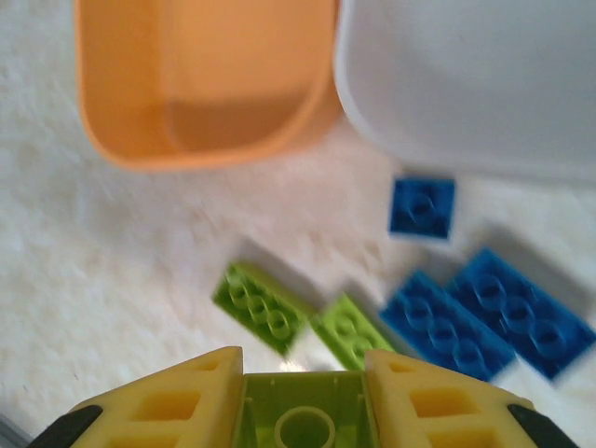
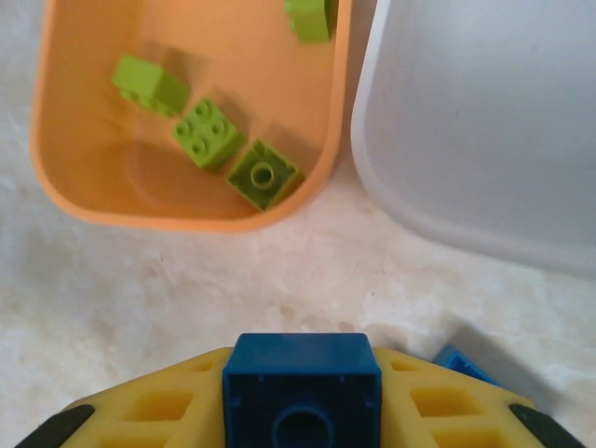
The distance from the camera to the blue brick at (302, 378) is 7.0cm.
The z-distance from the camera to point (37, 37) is 28.0cm.
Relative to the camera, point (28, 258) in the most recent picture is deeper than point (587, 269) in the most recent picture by 7.5cm.
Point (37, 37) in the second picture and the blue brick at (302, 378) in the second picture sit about 34.1cm from each other.
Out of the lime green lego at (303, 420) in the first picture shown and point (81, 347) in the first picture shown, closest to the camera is the lime green lego at (303, 420) in the first picture shown.
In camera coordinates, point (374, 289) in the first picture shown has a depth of 22.3cm.
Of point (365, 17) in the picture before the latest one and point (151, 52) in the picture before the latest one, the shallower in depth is point (365, 17) in the picture before the latest one.
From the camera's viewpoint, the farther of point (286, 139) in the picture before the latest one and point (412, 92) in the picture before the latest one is point (412, 92) in the picture before the latest one.
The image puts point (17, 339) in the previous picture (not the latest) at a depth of 35.5cm.
